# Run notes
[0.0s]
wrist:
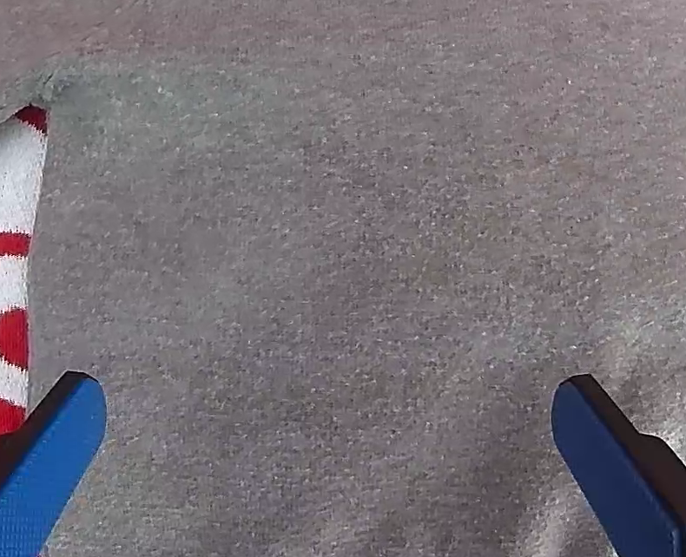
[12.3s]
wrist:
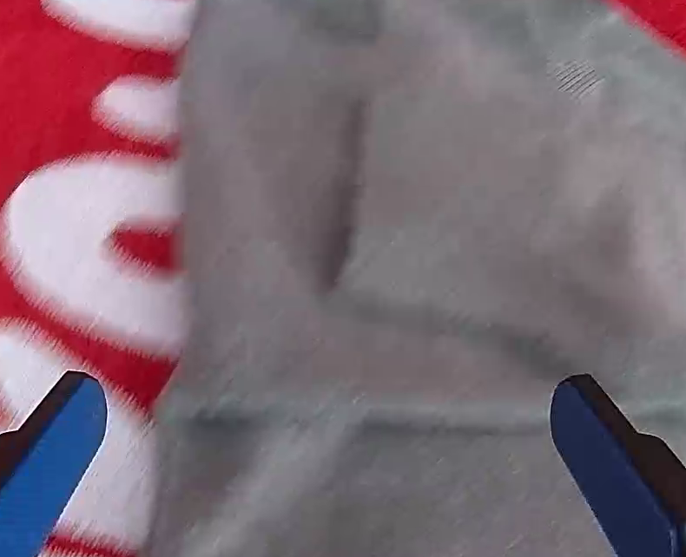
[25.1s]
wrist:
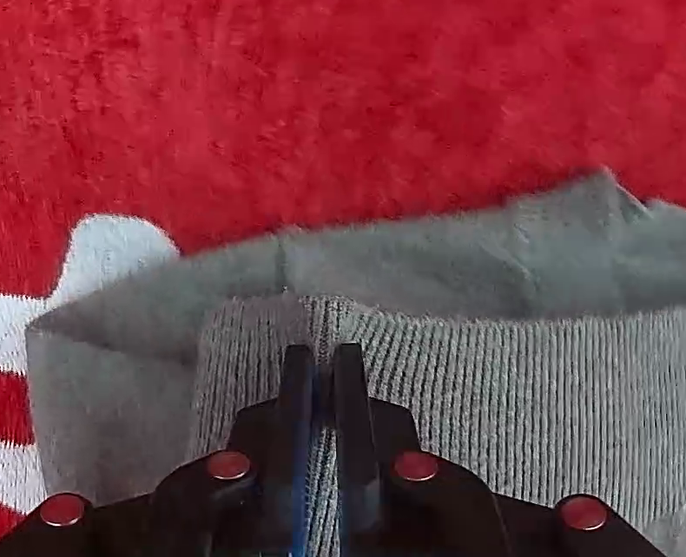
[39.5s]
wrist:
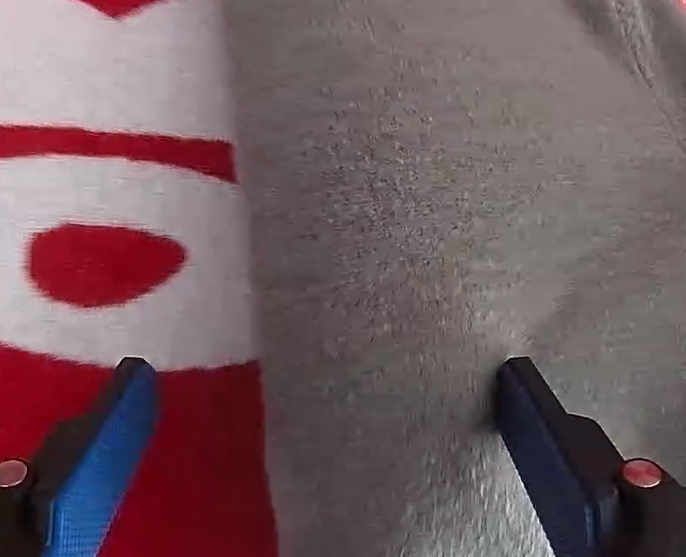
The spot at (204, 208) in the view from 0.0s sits 17.9 cm from the camera.
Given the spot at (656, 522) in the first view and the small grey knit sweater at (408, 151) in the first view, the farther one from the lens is the small grey knit sweater at (408, 151) in the first view.
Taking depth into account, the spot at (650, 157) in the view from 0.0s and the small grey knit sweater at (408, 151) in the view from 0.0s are 10.1 cm apart.
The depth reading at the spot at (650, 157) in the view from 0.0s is 18.6 cm.
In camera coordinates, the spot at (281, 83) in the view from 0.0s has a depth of 17.9 cm.
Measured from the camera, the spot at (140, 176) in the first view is 17.8 cm away.
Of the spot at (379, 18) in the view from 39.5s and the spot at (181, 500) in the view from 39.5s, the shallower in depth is the spot at (379, 18) in the view from 39.5s.
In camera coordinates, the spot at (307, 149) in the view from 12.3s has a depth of 17.8 cm.
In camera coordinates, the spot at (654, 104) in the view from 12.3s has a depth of 23.9 cm.
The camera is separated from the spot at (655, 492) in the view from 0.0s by 6.8 cm.
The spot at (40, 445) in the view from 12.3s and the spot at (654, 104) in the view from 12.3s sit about 29.4 cm from each other.
